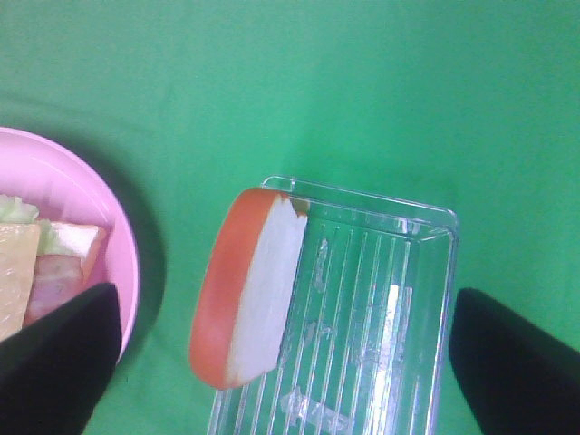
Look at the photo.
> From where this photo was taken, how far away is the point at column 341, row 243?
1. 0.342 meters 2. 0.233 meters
1
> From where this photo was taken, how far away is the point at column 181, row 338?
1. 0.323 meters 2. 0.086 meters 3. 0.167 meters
1
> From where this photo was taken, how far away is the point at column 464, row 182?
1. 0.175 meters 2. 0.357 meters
2
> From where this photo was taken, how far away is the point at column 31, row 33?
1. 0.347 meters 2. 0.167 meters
1
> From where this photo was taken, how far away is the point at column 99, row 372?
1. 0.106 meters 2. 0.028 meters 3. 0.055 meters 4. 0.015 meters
1
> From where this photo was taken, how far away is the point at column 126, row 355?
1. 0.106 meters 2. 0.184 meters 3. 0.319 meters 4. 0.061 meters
3
